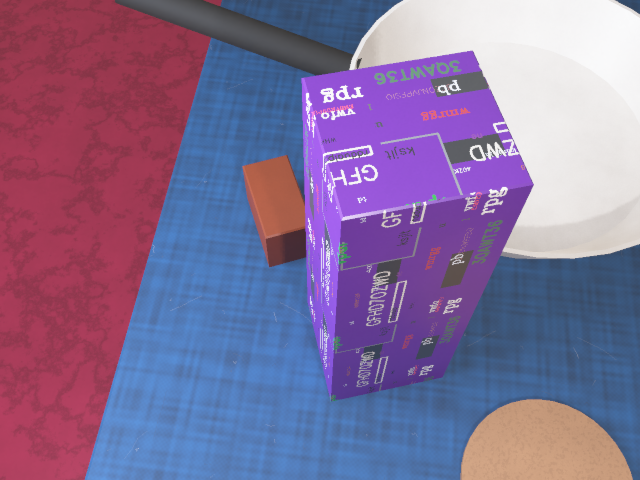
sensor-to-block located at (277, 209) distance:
16 inches.
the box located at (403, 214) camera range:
9 inches.
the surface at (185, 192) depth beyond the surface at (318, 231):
7 inches.
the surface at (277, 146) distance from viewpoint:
19 inches.
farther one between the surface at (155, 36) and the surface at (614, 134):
The surface at (155, 36).
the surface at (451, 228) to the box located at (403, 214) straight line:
1 inch.
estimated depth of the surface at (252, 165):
17 inches.
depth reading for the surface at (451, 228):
10 inches.
